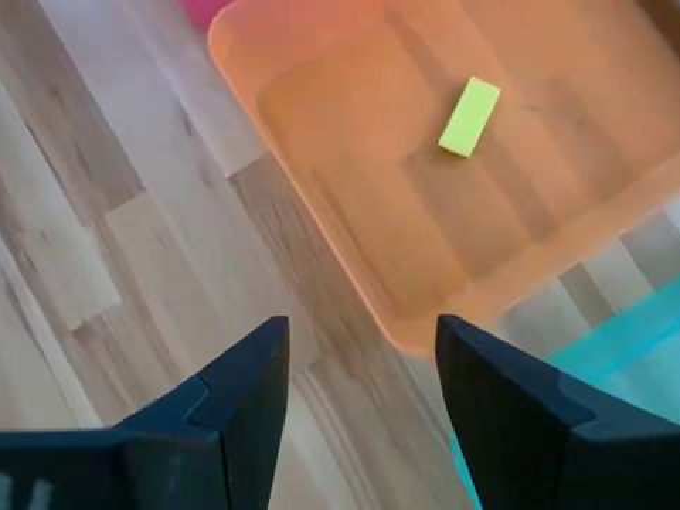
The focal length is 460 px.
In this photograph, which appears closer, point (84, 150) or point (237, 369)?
point (237, 369)

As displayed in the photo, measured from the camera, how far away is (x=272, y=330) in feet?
0.310

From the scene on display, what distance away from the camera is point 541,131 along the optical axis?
0.913 ft

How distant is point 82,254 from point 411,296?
194 millimetres

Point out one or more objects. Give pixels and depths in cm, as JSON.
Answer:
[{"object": "small yellow eraser", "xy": [469, 116], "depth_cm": 27.0}]

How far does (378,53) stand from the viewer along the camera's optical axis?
281mm

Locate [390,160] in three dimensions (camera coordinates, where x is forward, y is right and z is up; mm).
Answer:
(275, 30, 56)

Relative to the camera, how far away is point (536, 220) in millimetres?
273

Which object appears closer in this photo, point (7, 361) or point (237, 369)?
point (237, 369)

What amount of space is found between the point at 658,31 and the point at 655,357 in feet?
0.648

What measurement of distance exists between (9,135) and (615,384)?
15.28 inches

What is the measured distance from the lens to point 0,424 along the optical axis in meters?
0.250

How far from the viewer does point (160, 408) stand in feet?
0.205

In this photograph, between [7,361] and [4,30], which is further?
[4,30]

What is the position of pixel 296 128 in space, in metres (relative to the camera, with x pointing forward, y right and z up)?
(0.275, -0.026, 0.076)

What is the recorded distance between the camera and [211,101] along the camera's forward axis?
0.276m

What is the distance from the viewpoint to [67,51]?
0.909 feet

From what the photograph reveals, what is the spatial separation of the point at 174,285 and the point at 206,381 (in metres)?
0.207
